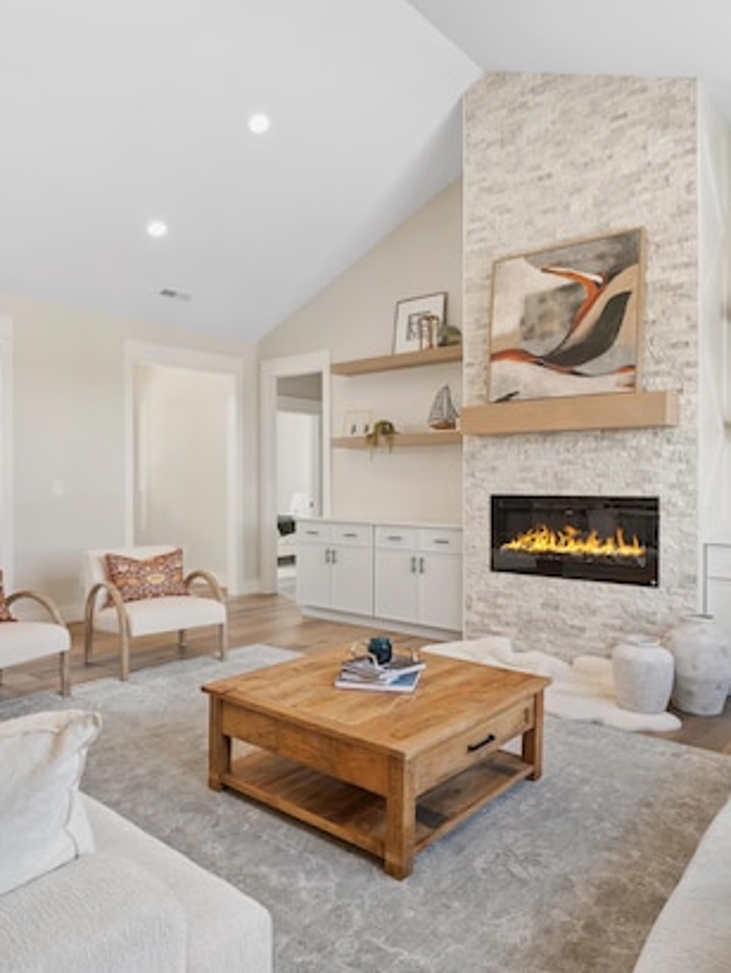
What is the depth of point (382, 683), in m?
2.635
